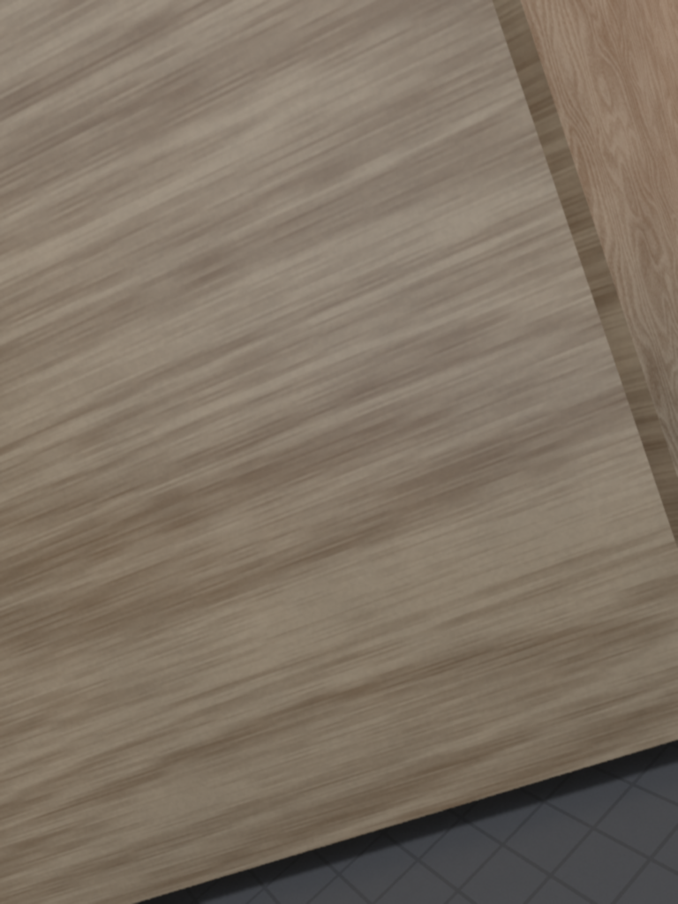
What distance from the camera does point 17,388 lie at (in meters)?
0.106

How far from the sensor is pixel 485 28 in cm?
9.0

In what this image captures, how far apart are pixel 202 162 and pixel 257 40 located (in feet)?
0.051

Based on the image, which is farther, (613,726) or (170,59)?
(613,726)

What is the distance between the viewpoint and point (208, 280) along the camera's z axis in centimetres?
10.0

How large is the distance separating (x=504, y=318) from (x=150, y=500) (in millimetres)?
55

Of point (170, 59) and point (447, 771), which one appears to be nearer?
point (170, 59)

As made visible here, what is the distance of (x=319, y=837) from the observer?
0.125m

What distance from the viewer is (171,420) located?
10.6 cm

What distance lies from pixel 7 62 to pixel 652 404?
0.098 m

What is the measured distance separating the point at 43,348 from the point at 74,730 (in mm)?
61

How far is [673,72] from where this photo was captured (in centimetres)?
20.0

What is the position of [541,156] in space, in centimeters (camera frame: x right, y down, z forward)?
(2.5, -3.6, 9.4)

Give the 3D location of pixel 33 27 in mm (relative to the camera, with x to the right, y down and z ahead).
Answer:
(-37, -51, 93)

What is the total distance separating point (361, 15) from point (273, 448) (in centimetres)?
5.4

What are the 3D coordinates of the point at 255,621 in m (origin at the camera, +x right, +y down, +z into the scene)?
(-0.012, 0.025, 0.114)

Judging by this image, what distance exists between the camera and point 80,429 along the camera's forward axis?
4.23 inches

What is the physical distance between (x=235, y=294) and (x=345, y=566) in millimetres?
41

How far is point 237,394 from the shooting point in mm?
105

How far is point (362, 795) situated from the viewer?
12.2 cm
